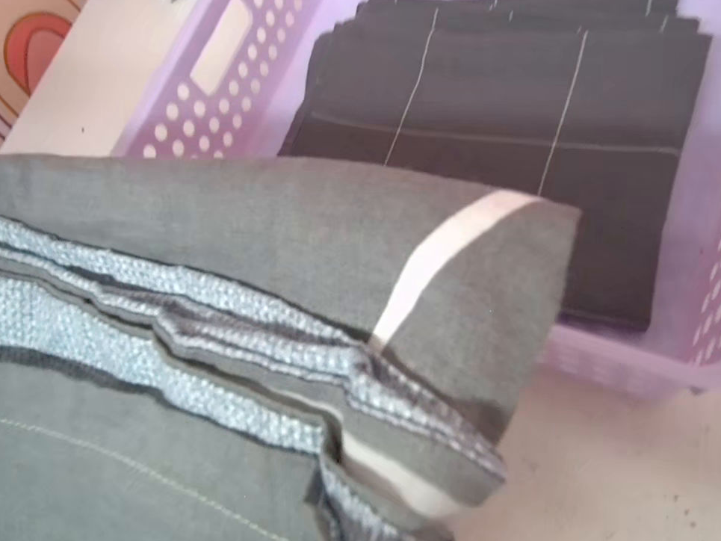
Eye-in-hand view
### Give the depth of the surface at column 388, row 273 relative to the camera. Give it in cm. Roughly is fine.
Approx. 10 cm.

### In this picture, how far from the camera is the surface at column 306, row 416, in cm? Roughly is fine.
Approx. 11 cm.

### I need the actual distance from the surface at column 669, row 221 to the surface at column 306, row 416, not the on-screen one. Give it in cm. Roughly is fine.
Approx. 23 cm.

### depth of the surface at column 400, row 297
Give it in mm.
Approx. 102 mm.

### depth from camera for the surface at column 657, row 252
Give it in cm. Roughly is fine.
Approx. 24 cm.

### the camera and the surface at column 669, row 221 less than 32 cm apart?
Yes.

